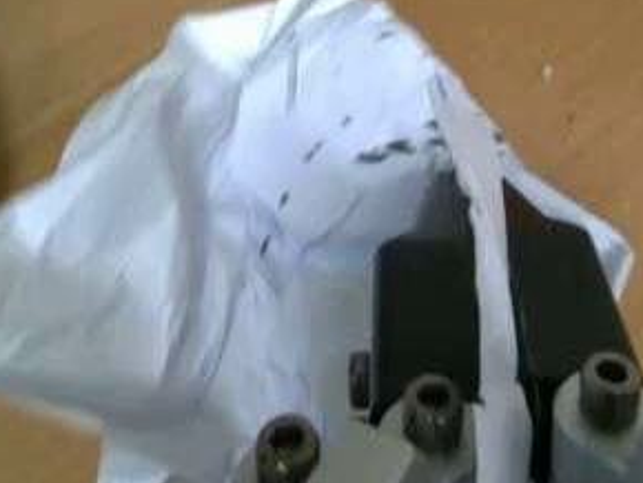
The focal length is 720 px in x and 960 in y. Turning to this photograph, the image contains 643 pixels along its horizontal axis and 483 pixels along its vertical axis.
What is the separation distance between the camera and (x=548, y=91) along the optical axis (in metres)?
0.195

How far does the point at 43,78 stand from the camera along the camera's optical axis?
0.720 feet

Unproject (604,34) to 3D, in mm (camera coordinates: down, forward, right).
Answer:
(-45, 198, 82)

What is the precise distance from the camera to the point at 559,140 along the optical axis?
19.0 cm

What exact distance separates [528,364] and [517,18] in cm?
12.4

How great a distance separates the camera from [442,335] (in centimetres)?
10.4

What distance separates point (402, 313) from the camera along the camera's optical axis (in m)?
0.108

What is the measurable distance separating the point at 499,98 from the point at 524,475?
115mm

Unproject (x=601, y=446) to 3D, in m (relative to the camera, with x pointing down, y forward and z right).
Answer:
(0.020, 0.089, 0.036)

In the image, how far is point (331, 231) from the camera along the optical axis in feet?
0.466

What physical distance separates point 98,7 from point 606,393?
0.185 metres

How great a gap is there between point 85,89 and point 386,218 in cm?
11.6

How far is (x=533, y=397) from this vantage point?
0.099 meters

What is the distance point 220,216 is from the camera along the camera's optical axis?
0.494 ft

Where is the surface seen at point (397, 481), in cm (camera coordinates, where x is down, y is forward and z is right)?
(2.0, 7.8, 0.9)

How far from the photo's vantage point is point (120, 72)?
0.217m

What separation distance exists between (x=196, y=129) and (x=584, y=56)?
0.112 meters
